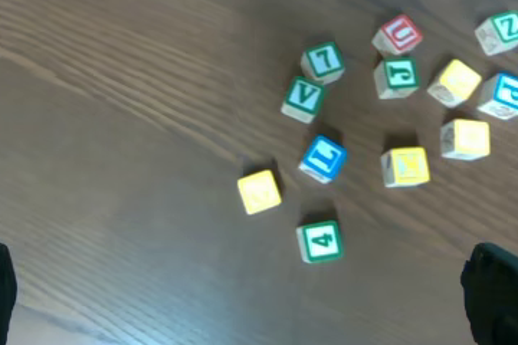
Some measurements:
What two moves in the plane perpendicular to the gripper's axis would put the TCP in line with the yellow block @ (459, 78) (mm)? In the tool frame, pointing the fingers straight at the yellow block @ (459, 78) calls for a shift of 208 mm to the right and 95 mm down.
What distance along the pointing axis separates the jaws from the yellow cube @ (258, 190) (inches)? In the gripper's forward direction, the gap from the tips to the yellow cube @ (258, 190) measures 10.2 in.
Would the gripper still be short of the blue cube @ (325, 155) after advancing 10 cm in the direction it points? yes
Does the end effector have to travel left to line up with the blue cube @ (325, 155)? no
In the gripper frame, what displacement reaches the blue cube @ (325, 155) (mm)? The TCP reaches the blue cube @ (325, 155) after a tool-frame translation of 80 mm to the right, 148 mm down and 279 mm forward.
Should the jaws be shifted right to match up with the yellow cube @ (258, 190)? yes
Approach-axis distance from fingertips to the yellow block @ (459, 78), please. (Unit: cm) The gripper's remaining advance to be level with the yellow block @ (459, 78) is 32.9 cm.
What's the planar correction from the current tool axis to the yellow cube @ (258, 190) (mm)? The sideways and vertical offset from the gripper's axis to the yellow cube @ (258, 190) is 20 mm to the right and 170 mm down.
